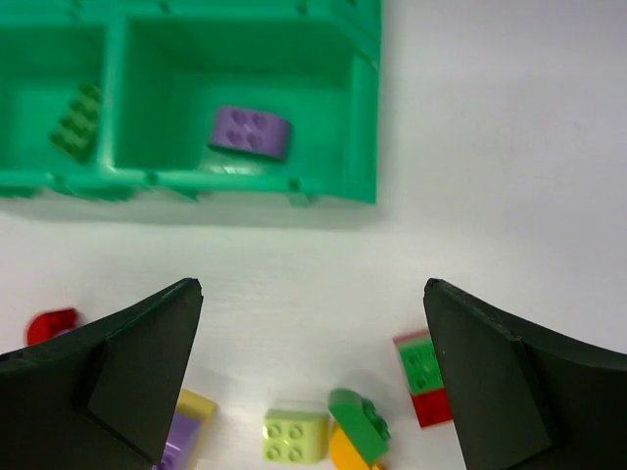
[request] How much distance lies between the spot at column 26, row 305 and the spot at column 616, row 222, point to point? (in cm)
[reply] About 48.2 cm.
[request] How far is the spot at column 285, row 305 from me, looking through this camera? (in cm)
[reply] Looks like 30.7 cm.
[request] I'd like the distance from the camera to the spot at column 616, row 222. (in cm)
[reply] Estimated at 28.8 cm.
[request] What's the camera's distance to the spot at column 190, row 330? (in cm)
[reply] Around 14.1 cm.
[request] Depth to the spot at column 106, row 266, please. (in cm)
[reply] About 32.4 cm.
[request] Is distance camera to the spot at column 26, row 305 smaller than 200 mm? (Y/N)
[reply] N.
